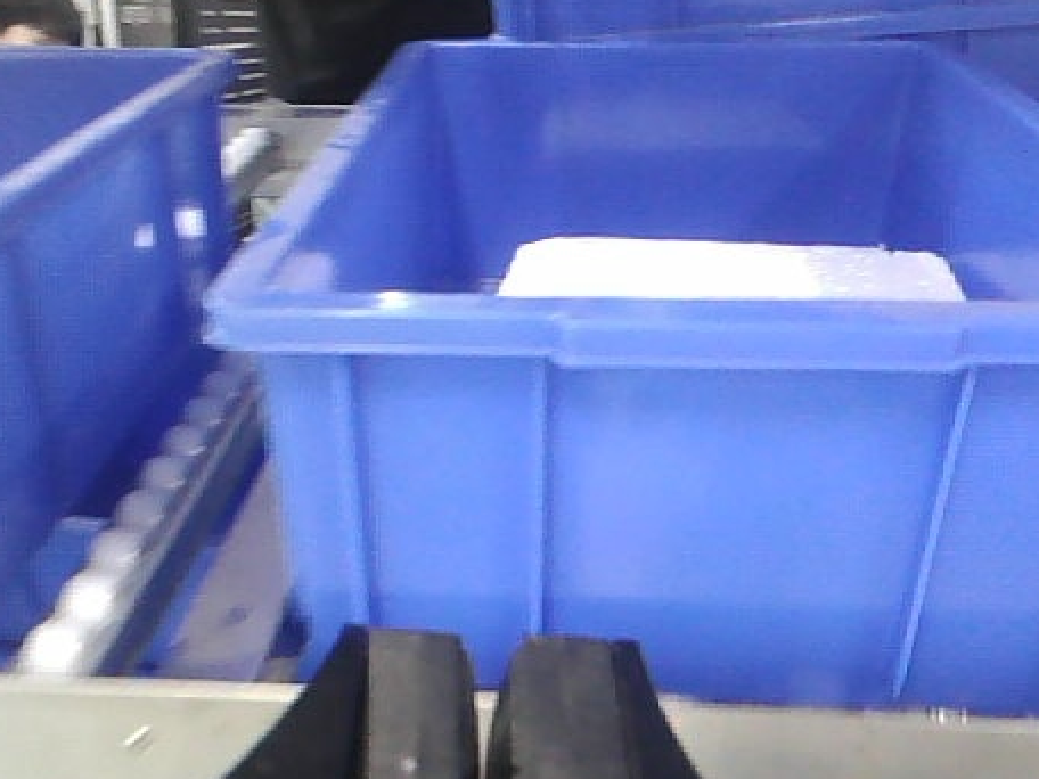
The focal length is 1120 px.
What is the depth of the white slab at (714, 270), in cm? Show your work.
Actual size ≈ 23.8 cm
Endpoints: (509, 266), (953, 275)
Size in the image = √((953 - 509)² + (275 - 266)²) = 444 px
Depth = focal length · actual size / size in the image = 1120 · 23.8 / 444 = 60.0 cm
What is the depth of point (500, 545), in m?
0.420
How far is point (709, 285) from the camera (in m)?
0.599
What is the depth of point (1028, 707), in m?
0.437
